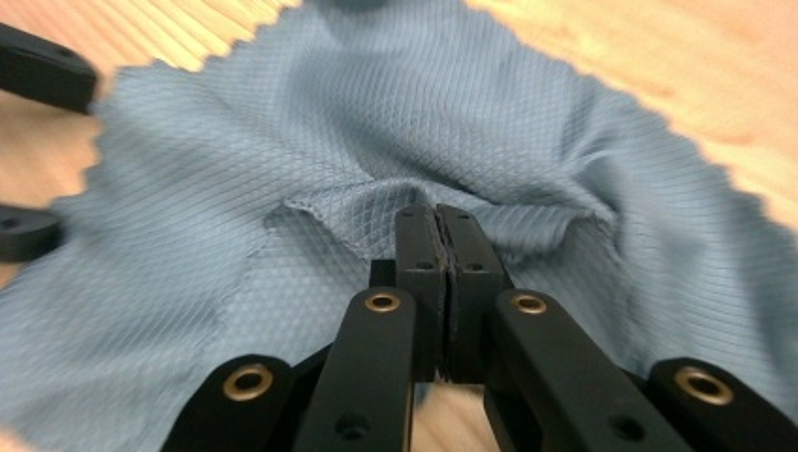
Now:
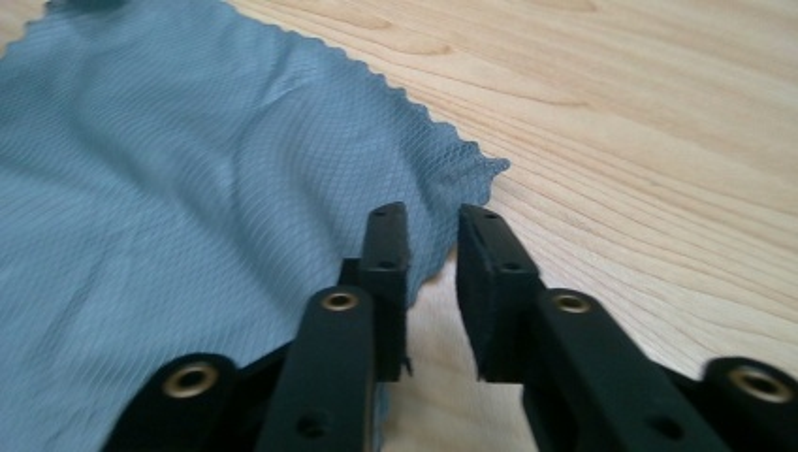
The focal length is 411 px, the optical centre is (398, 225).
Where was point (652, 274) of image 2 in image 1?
out of view
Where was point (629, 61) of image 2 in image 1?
out of view
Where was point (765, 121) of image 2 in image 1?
out of view
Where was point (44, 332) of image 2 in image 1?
hidden
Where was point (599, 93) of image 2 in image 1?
out of view
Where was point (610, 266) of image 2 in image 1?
out of view
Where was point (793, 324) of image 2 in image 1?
out of view
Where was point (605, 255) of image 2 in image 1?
out of view
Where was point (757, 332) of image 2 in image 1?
out of view
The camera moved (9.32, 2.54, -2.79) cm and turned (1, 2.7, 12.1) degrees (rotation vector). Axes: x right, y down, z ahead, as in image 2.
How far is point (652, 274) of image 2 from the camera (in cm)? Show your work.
Same point in image 1: out of view, so can't triangulate
Depth by eye ≈ 13.4 cm
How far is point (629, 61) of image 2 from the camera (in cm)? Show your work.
Same point in image 1: out of view, so can't triangulate
Depth by eye ≈ 18.0 cm
